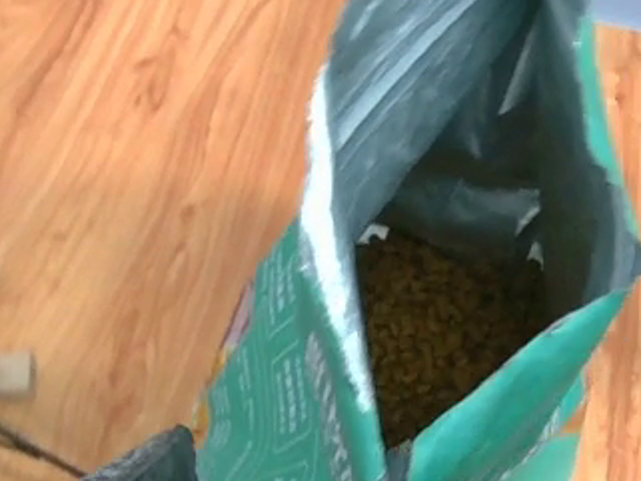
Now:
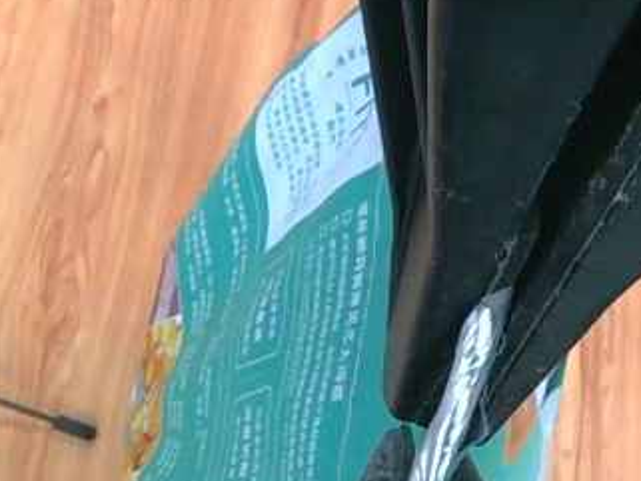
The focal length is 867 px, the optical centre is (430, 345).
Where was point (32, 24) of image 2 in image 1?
[134, 135]
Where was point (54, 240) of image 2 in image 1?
[129, 326]
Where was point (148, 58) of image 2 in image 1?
[236, 177]
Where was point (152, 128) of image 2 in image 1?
[232, 238]
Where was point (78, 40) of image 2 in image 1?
[174, 154]
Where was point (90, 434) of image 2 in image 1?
out of view
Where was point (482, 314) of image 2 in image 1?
moved
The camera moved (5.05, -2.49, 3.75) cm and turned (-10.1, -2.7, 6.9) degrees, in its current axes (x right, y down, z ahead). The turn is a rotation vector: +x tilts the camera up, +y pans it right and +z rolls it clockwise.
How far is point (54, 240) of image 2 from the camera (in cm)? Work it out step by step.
Same point in image 1: (129, 326)
Lens distortion: small
Without the rotation = (129, 326) rotated by (10.1, 2.7, -6.9) degrees = (160, 207)
Disparity in x = 160 - 54 = 106 px
Pixels from centre = 160 - 430 = -270 px
Depth = (focal length * move right - pixels from centre * move ahead) / disparity = (867 * 5.05 - (-270) * 3.75) / 106 = (4378.35 - (-1012.5)) / 106 = 5390.85 / 106 = 50.9 cm
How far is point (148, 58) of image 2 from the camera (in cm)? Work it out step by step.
Same point in image 1: (236, 177)
Lens distortion: small
Without the rotation = (236, 177) rotated by (10.1, 2.7, -6.9) degrees = (241, 38)
Disparity in x = 241 - 148 = 93 px
Pixels from centre = 241 - 430 = -189 px
Depth = (focal length * move right - pixels from centre * move ahead) / disparity = (867 * 5.05 - (-189) * 3.75) / 93 = (4378.35 - (-708.75)) / 93 = 5087.1 / 93 = 54.7 cm
